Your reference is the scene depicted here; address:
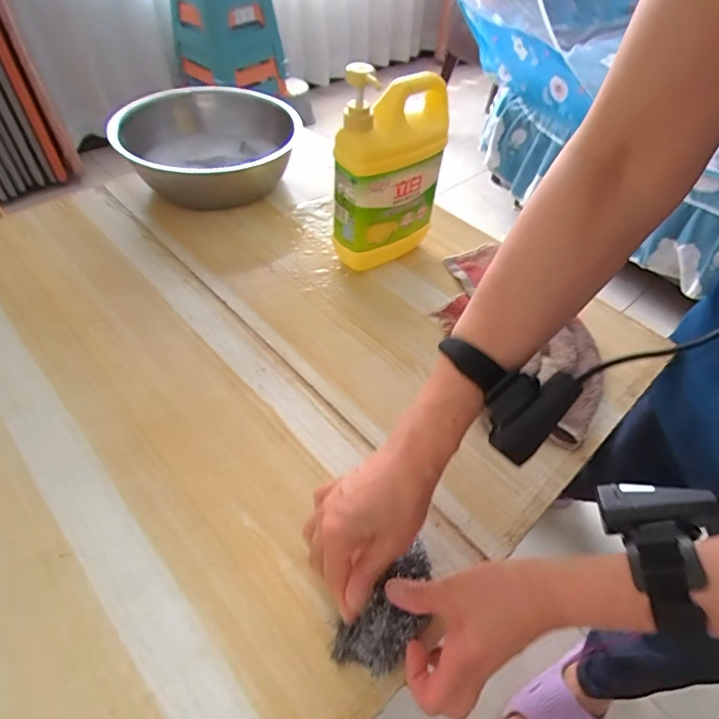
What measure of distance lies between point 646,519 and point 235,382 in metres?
0.395

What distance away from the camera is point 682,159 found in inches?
10.39

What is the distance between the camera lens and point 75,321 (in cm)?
56.3

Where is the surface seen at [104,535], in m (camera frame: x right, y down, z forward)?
(-0.221, 0.153, 0.403)

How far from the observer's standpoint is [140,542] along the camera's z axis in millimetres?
401

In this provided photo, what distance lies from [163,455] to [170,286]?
0.813ft

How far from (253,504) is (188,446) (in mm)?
89

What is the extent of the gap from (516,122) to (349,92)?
4.682ft

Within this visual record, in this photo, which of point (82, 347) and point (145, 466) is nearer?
point (145, 466)

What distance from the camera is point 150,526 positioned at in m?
0.410

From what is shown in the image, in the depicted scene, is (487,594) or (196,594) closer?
(487,594)

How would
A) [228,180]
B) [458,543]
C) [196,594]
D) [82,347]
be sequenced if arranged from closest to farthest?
1. [196,594]
2. [458,543]
3. [82,347]
4. [228,180]

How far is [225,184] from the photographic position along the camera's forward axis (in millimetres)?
690

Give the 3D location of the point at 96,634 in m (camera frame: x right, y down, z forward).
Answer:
(-0.202, 0.211, 0.357)

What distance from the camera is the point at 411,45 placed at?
7.772 ft

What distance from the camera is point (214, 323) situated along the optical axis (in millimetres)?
575

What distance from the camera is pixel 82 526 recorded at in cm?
40.7

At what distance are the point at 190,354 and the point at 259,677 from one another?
0.333 m

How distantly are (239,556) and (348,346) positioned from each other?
0.863ft

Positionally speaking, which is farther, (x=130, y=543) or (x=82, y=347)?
(x=82, y=347)

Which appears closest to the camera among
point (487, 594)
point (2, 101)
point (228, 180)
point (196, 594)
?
point (487, 594)

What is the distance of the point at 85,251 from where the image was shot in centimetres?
63.0

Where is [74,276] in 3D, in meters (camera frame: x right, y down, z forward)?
(-0.374, -0.108, 0.608)
